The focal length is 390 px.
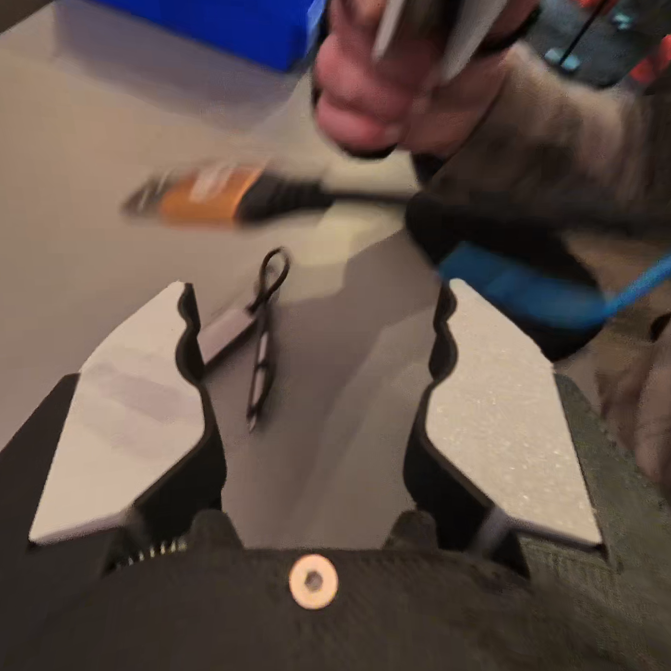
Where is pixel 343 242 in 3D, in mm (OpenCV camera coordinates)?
(5, -77, 315)

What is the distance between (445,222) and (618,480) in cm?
29.9

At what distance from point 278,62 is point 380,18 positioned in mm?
319

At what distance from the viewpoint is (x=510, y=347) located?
3.78 inches

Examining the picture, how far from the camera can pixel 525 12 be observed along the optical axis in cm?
13.9

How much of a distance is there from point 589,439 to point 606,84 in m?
3.532

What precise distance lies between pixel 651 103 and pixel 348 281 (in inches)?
11.80

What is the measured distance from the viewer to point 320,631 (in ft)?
0.154

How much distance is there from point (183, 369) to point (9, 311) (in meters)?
0.208

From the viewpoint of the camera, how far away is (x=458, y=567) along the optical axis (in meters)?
0.053

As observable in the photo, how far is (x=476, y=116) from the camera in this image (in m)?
0.245

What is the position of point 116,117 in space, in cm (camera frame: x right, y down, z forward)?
(-18.8, -18.8, 31.2)

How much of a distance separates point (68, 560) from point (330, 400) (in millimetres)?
197

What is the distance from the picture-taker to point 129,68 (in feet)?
1.132

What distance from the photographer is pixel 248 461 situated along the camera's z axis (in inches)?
8.61

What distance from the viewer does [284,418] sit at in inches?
9.28

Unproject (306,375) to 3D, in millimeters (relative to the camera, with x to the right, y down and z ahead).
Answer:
(-19, 25, 252)

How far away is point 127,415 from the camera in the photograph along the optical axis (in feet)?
0.246
